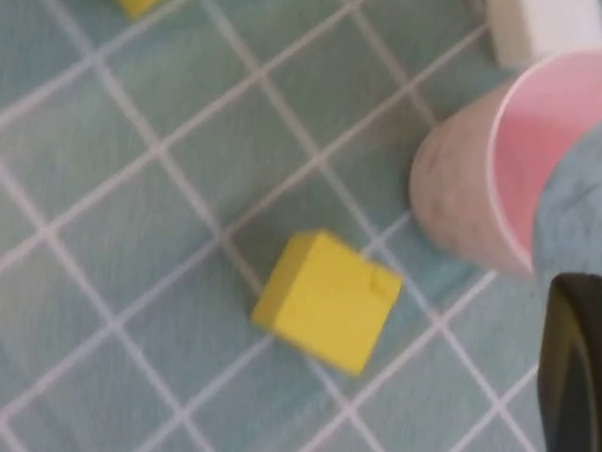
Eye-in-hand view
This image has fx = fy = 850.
the yellow cube at (329,298) width: 44 millimeters
the pink cup at (482,167) to the yellow cube at (329,298) dist: 68 millimeters
